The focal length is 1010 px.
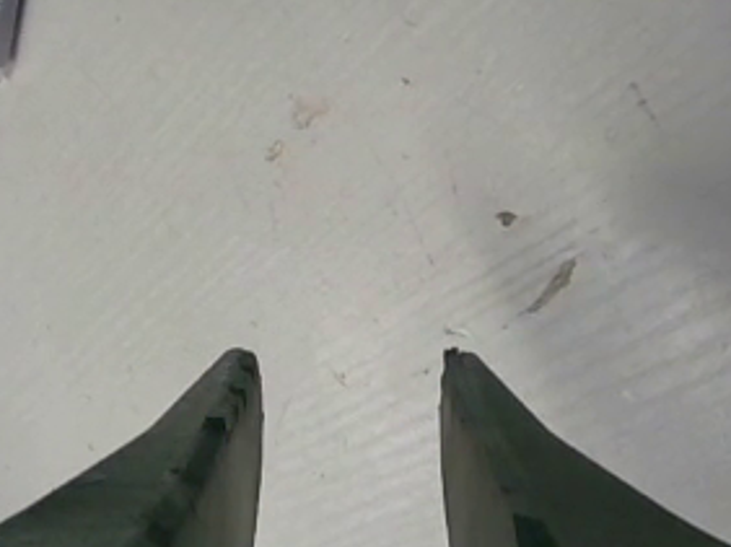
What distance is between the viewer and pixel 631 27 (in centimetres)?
17.8

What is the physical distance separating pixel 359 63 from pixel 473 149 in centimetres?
3.2

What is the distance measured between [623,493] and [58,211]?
0.735ft

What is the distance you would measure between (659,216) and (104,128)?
0.488 ft

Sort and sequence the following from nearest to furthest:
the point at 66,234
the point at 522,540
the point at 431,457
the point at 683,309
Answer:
the point at 522,540
the point at 683,309
the point at 431,457
the point at 66,234

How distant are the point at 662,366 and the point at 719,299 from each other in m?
0.018

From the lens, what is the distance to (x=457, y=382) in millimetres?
128

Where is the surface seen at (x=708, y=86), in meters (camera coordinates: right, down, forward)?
(0.059, -0.032, 0.173)

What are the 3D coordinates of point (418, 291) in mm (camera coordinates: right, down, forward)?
(12, 4, 219)

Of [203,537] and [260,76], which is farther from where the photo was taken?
[260,76]

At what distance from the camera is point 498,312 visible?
20.9 centimetres

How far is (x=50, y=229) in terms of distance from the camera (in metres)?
0.288

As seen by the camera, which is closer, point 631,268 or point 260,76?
point 631,268

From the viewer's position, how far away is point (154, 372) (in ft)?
0.909

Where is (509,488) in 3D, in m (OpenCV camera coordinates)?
(0.013, 0.020, 0.093)

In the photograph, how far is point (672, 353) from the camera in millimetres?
189

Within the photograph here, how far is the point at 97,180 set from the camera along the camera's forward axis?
27.1cm

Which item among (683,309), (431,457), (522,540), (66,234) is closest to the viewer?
(522,540)

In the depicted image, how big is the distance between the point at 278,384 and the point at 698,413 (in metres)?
0.104

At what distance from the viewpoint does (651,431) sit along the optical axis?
7.70 inches

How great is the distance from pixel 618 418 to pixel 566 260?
0.108 ft

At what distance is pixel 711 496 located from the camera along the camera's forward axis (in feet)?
0.629
